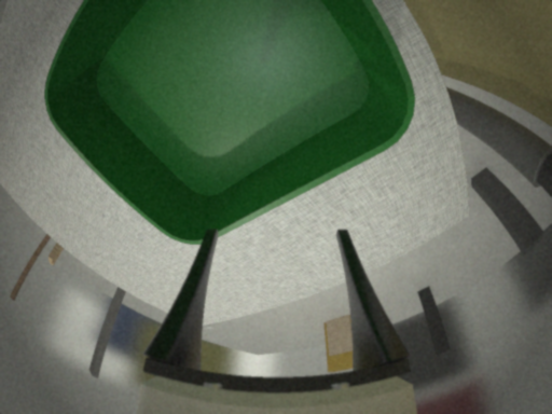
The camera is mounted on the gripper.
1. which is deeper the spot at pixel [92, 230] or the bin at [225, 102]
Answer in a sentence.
The spot at pixel [92, 230] is the more distant one.
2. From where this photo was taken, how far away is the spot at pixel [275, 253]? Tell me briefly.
Roughly 0.31 m from the viewpoint.
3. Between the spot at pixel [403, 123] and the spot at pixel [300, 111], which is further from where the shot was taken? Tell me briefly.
The spot at pixel [300, 111], by depth.
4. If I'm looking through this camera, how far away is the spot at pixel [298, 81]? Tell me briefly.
0.16 m.
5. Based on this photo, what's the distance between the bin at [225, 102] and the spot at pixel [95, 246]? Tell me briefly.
roughly 0.40 m
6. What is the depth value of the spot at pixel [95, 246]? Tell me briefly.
Somewhere near 0.33 m.
